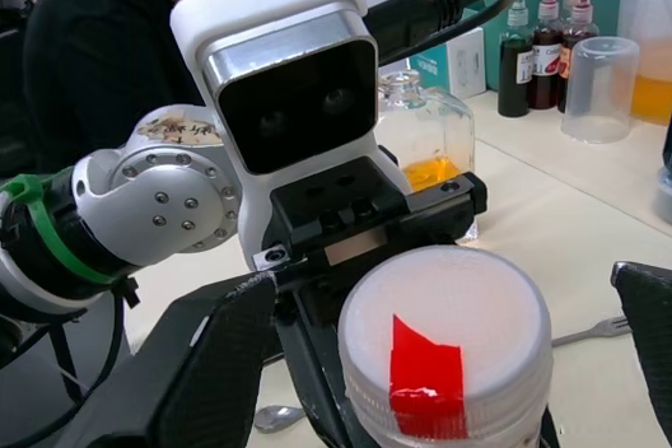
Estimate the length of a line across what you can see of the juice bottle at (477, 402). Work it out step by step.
Real span ≈ 3.4 cm
Endpoints: (355, 413), (546, 397)
Span in the image = √((546 - 355)² + (413 - 397)²) = 192 px
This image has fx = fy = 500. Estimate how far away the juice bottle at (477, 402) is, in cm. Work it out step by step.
Depth = focal length · real span / span in the image = 500 · 3.4 / 192 = 8.9 cm
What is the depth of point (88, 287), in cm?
23.3
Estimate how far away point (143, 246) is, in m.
0.223
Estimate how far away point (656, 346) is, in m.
0.088
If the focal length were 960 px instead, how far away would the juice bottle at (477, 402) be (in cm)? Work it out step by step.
Depth = focal length · real span / span in the image = 960 · 3.4 / 192 = 17.0 cm
